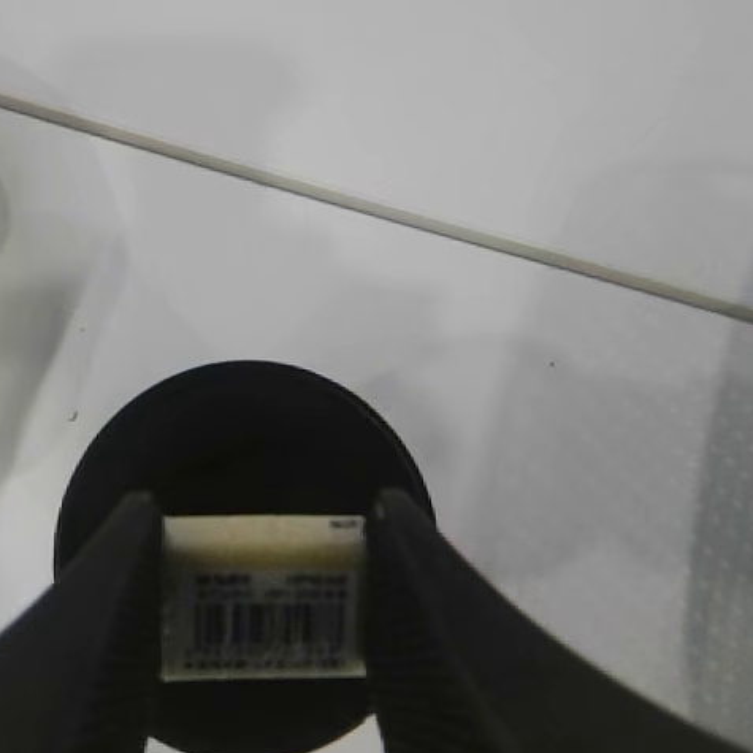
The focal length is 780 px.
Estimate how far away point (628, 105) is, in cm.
31.3
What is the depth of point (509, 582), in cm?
26.2
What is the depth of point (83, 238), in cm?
30.5
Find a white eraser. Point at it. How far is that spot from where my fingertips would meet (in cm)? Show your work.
Where the fingertips would meet: at (260, 513), depth ≈ 12.1 cm
White eraser: at (267, 598), depth ≈ 11.0 cm
Forward = object depth - fingertip depth = 11.0 - 12.1 = -1.1 cm
Right of the fingertips ≈ 0.1 cm
Down from the fingertips ≈ 1.0 cm
Total distance = sqrt(forward^2 + right^2 + down^2) = sqrt((-1.1)^2 + 0.1^2 + 1.0^2) = 1.5 cm
